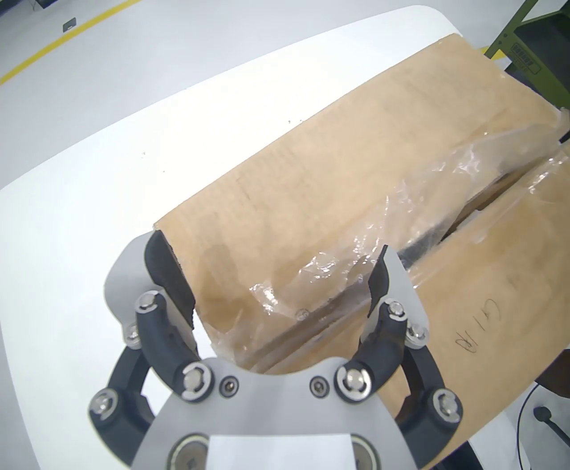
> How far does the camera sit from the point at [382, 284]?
9.9 centimeters
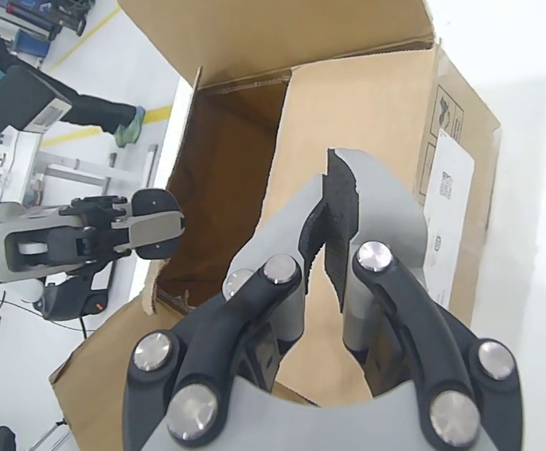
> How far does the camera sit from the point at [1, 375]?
388.2 centimeters
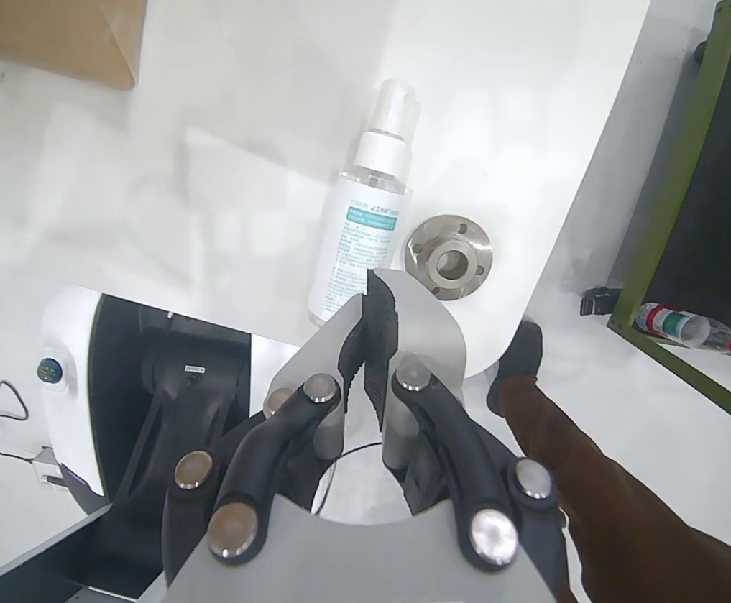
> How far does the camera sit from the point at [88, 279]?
25.5 centimeters
